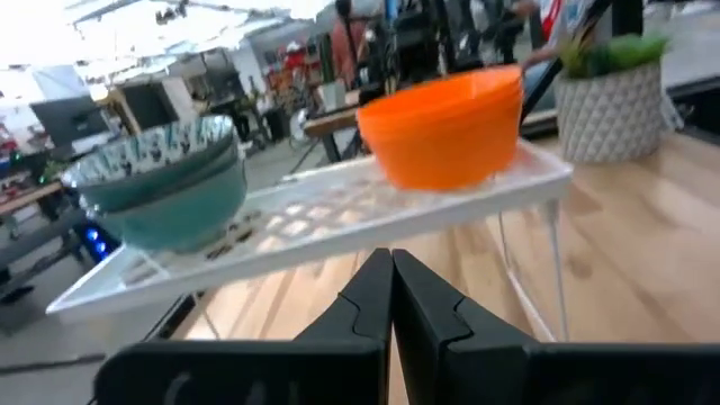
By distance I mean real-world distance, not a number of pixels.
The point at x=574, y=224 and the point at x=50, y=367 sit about 8.7ft from each other.
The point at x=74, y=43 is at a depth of 11.8ft.
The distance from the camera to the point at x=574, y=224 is 1.4ft.
